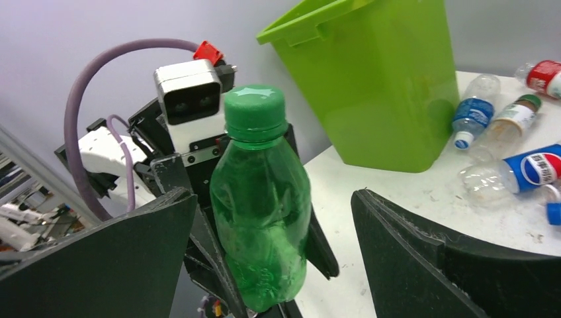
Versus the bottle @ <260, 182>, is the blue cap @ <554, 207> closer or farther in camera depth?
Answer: farther
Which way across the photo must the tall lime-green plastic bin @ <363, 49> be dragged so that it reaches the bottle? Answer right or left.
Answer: left
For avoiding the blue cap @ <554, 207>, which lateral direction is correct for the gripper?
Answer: left
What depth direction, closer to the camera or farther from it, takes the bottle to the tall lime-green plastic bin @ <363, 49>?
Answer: farther
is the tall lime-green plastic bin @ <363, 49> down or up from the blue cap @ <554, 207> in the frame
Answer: up
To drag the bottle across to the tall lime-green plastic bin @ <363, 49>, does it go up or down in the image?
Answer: up
